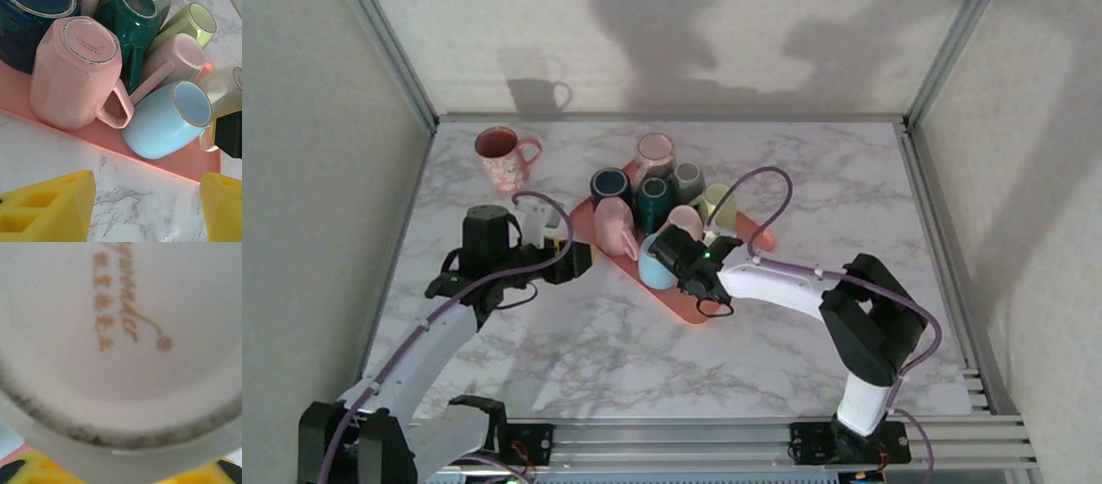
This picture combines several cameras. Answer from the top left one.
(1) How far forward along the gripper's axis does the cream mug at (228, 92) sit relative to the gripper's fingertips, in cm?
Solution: Around 17 cm forward.
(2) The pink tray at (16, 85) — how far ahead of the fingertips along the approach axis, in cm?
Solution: Around 15 cm forward.
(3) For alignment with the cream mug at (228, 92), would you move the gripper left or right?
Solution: That's right.
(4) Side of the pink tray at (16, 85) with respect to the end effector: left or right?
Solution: Left!
